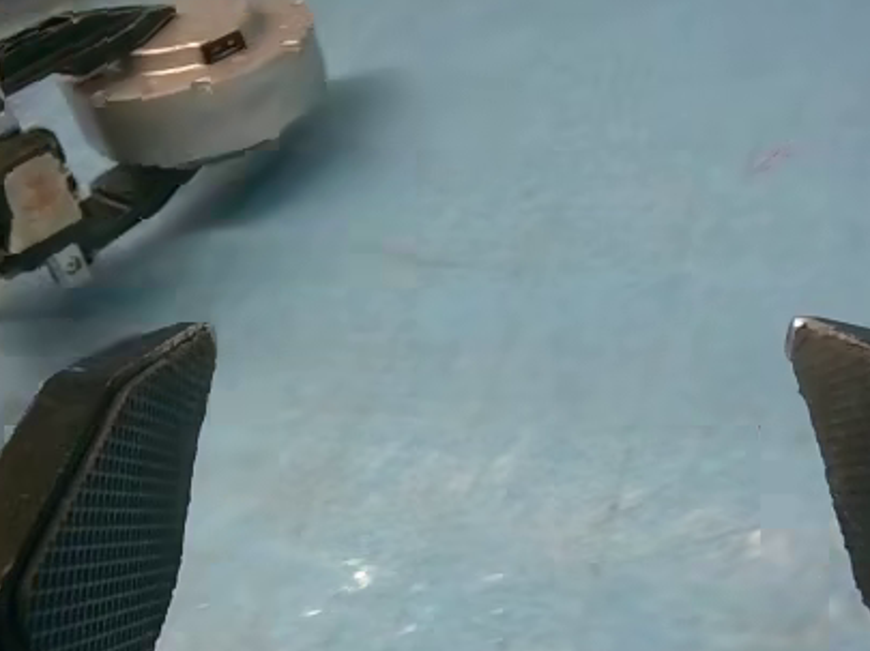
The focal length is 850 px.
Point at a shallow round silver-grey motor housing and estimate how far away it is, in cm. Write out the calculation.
Position in the image: (233, 69)
Endpoints: (87, 135), (313, 29)
Size in the image = √((313 − 87)² + (135 − 29)²) = 250 px
Real size ≈ 9.3 cm
Depth = focal length × real size / size in the image = 850 × 9.3 / 250 = 31.6 cm
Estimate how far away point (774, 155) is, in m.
0.247
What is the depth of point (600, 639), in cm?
17.2
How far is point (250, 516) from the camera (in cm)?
23.2
